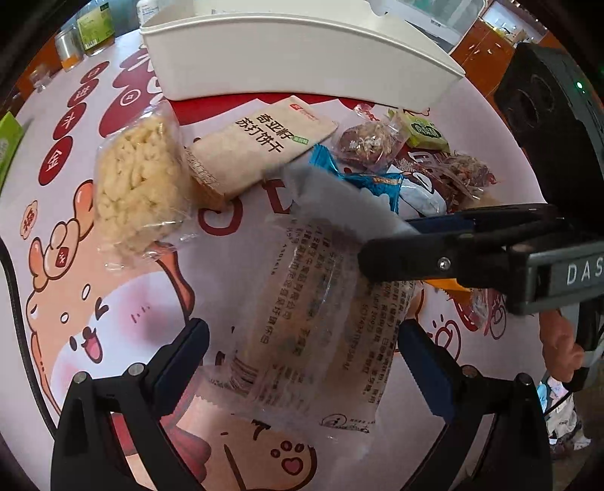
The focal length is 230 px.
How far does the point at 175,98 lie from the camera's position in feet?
0.494

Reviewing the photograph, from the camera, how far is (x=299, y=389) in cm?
8.1

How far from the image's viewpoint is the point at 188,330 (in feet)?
0.305

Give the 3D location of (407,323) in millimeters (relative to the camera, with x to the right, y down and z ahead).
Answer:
(50, 31, 97)

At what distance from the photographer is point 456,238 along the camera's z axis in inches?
2.72

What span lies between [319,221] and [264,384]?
0.074 metres

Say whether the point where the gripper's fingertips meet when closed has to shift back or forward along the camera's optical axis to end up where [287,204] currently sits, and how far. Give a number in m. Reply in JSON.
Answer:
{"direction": "forward", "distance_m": 0.021}

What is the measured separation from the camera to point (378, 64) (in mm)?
149

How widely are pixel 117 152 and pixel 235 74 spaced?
114 mm

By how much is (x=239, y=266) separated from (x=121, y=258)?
3.17 inches

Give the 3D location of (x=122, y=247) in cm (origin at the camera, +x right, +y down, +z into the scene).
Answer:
(-10.2, -0.5, 10.5)

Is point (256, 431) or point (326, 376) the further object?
point (256, 431)

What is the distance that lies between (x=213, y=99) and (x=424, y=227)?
0.669ft

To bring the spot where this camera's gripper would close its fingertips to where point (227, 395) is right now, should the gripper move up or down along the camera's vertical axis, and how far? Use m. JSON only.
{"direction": "down", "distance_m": 0.025}

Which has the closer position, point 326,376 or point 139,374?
point 139,374

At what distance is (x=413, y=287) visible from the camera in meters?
0.110

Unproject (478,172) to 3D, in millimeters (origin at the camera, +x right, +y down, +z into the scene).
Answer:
(174, -82, 167)

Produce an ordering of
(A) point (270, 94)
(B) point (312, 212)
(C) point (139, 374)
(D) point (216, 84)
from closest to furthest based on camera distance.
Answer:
(C) point (139, 374) < (B) point (312, 212) < (D) point (216, 84) < (A) point (270, 94)

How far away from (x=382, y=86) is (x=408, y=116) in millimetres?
41

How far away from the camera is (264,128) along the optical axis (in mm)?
149

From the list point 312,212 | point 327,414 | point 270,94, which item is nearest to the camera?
point 327,414

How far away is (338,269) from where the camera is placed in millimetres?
98

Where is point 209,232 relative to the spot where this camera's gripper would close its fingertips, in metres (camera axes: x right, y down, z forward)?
(-0.056, -0.049, 0.006)

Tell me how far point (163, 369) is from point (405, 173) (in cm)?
20.1

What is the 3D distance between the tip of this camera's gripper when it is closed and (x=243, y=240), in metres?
0.057

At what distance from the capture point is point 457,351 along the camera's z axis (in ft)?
0.491

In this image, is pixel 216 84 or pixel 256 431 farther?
pixel 216 84
